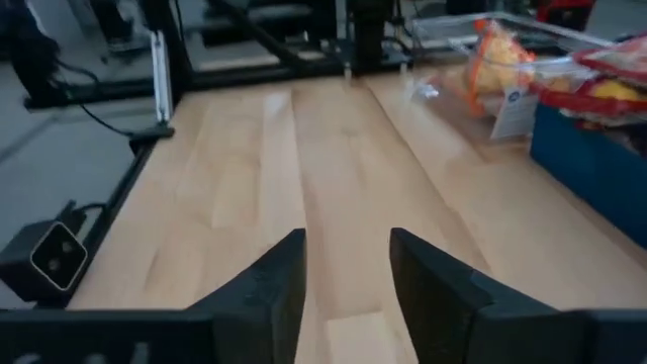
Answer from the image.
Input: What depth does the camera see the point at column 530, row 205 at?
Output: Roughly 30.5 centimetres.
Input: What depth does the camera see the point at column 342, row 79 at?
Output: Roughly 59.3 centimetres.
Input: What depth does the camera see the point at column 514, row 268 at?
Output: Roughly 25.1 centimetres.
